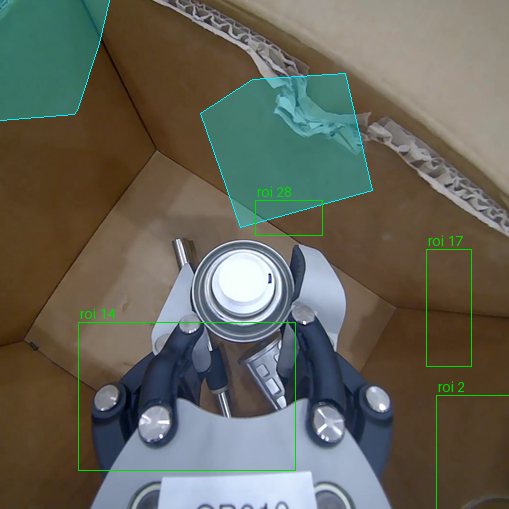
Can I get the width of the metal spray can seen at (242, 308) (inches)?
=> 1.7
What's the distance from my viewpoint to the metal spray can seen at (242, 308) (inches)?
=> 4.0
